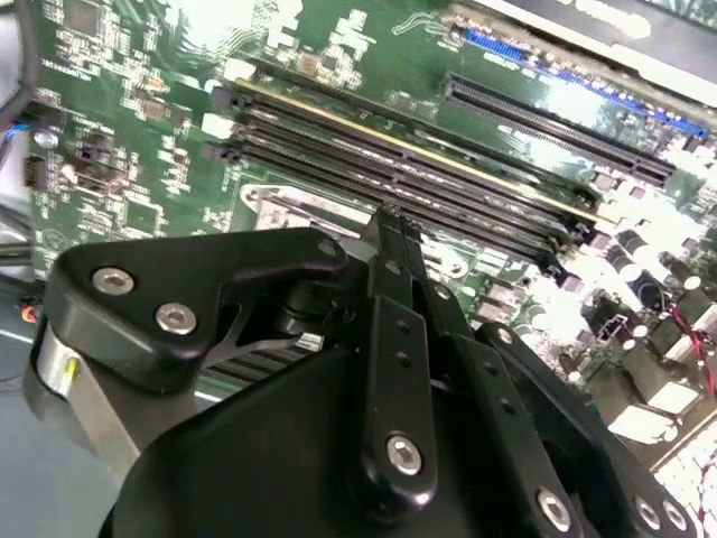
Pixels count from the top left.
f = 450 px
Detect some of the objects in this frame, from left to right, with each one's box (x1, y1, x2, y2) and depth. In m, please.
1. black cable: [0, 0, 40, 131]; 0.158 m
2. green circuit board: [31, 0, 717, 314]; 0.169 m
3. black RAM slot: [242, 142, 546, 262]; 0.178 m
4. black RAM slot: [246, 93, 574, 224]; 0.165 m
5. black RAM slot: [249, 122, 568, 243]; 0.180 m
6. black expansion slot: [252, 58, 597, 211]; 0.168 m
7. black expansion slot: [444, 74, 676, 187]; 0.153 m
8. red wire: [669, 304, 717, 400]; 0.171 m

